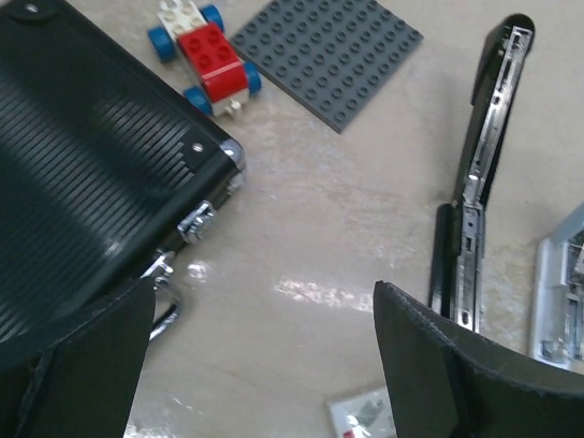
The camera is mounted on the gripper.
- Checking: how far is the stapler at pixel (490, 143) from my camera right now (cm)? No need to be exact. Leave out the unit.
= 32
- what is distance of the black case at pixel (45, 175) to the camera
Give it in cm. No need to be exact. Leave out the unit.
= 26
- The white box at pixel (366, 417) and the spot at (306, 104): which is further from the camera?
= spot at (306, 104)
